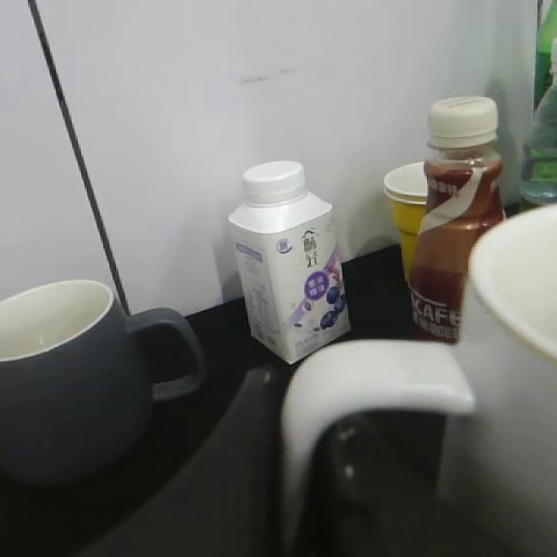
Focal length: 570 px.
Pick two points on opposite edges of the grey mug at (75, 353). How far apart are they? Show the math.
Real size ≈ 10.9 cm
Opposite edges: (48, 284), (118, 459)
Size in the image = √((118 − 48)² + (459 − 284)²) = 188 px
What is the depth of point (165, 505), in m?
0.066
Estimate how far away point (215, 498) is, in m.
0.067
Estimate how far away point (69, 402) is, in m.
0.282
